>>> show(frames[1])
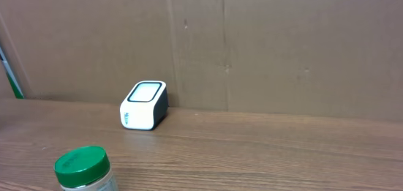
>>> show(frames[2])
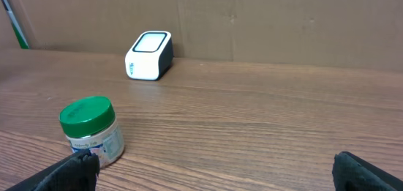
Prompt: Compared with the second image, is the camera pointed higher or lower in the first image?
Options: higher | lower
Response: higher

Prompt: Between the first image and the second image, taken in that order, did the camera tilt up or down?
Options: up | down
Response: down

